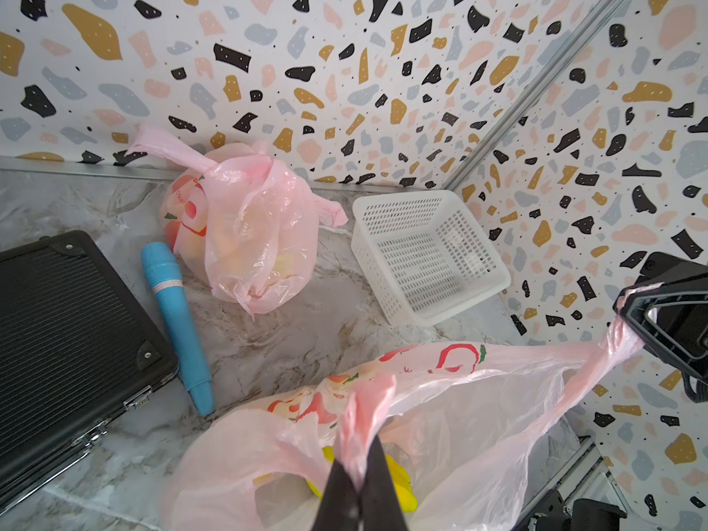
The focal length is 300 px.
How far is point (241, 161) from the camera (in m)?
0.386
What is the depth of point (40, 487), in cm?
29.6
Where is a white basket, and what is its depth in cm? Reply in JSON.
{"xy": [432, 265], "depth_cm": 74.4}
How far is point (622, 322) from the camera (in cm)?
19.5
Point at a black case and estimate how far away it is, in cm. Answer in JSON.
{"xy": [53, 353], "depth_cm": 30.8}
